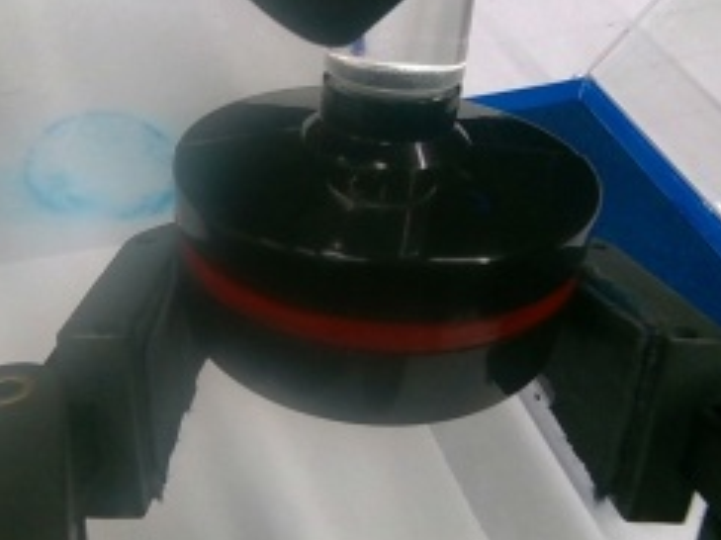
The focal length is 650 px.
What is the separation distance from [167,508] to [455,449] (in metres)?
0.072

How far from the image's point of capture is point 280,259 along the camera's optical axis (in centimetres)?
7.2

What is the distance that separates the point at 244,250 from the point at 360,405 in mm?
23

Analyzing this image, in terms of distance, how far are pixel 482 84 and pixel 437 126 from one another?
187mm

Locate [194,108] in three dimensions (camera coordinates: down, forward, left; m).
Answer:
(-0.055, 0.215, 0.057)

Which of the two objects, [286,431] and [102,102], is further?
[102,102]

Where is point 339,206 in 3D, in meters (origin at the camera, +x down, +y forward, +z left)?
(-0.008, 0.079, 0.003)

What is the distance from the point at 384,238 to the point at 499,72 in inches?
8.44

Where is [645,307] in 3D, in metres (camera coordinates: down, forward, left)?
(0.004, 0.079, -0.034)

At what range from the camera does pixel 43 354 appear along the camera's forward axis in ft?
0.510

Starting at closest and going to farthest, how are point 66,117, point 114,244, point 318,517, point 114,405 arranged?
point 114,405, point 318,517, point 114,244, point 66,117

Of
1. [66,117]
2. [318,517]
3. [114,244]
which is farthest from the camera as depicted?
[66,117]

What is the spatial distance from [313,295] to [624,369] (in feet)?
0.124

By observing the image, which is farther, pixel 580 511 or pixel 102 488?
pixel 580 511

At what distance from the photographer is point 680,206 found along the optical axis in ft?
0.712

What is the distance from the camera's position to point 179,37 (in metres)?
0.235

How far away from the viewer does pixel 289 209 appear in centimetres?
7.8

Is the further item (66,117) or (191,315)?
(66,117)

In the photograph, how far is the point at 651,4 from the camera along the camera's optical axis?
12.38 inches

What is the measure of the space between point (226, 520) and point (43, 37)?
179mm

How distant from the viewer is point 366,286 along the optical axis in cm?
7.1

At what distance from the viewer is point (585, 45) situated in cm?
29.2

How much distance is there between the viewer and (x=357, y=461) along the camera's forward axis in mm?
160
